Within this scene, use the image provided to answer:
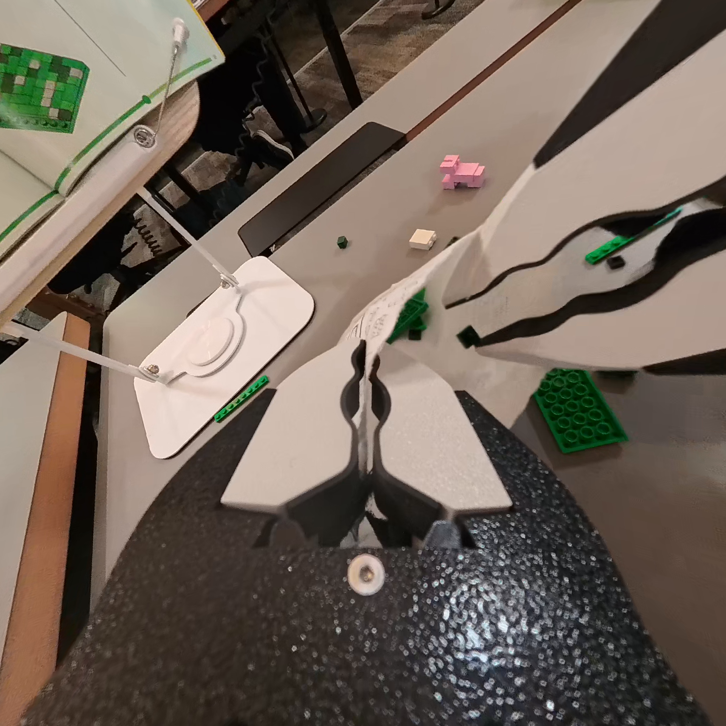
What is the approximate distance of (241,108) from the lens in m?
1.308

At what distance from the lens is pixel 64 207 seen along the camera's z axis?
0.647ft

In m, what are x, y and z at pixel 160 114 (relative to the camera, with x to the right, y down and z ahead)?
(-0.141, -0.173, 0.212)

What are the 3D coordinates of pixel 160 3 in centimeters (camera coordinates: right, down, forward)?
(-14.1, -25.1, 21.3)

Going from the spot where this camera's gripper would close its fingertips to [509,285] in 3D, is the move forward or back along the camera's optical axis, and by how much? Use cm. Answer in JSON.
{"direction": "forward", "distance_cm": 9.1}

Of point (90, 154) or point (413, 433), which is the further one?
point (90, 154)

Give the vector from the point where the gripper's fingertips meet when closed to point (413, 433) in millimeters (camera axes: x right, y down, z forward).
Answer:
(13, 28, -63)

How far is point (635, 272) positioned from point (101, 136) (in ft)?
1.181

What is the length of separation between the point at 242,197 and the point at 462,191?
5.727 ft

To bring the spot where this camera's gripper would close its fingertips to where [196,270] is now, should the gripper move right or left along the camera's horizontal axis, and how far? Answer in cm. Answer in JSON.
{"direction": "left", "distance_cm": 24.8}

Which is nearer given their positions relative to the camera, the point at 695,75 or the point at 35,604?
the point at 695,75

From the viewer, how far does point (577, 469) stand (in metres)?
0.168

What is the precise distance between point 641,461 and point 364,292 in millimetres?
231

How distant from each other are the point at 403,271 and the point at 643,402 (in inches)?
7.80

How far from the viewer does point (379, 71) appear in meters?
2.262

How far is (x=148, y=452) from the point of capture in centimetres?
31.5

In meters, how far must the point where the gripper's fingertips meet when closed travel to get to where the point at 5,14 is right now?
0.266

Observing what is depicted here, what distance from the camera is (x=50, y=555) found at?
0.853 ft

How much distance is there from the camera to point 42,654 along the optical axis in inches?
8.69

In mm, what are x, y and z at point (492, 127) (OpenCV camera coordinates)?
(140, -254, 329)

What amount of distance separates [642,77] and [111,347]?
583 mm

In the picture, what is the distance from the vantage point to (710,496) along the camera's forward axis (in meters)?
0.143

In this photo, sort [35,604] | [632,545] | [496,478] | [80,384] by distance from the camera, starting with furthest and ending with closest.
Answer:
[80,384] → [35,604] → [632,545] → [496,478]

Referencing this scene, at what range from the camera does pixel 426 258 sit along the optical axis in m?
0.283

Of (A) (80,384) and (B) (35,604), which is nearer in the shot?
(B) (35,604)

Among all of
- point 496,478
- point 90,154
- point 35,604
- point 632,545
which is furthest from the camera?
point 35,604

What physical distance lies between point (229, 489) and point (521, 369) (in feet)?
0.578
